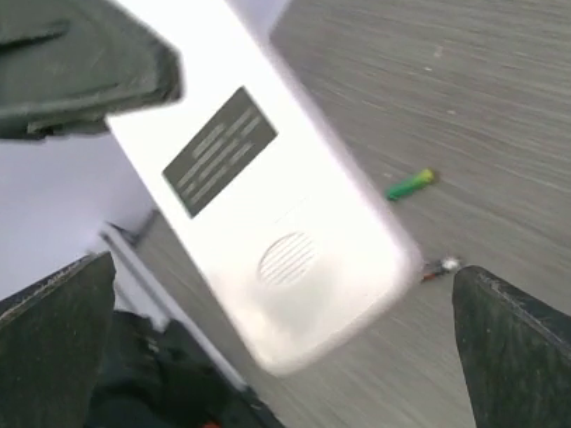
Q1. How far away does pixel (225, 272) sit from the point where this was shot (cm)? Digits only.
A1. 16.7

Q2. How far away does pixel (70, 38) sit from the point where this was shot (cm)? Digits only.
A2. 17.4

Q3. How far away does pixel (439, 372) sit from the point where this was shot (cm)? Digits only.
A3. 41.9

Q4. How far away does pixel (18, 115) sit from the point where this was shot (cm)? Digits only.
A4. 17.9

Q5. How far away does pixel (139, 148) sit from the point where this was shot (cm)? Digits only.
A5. 17.6

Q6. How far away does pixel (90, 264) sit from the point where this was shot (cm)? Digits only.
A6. 13.8

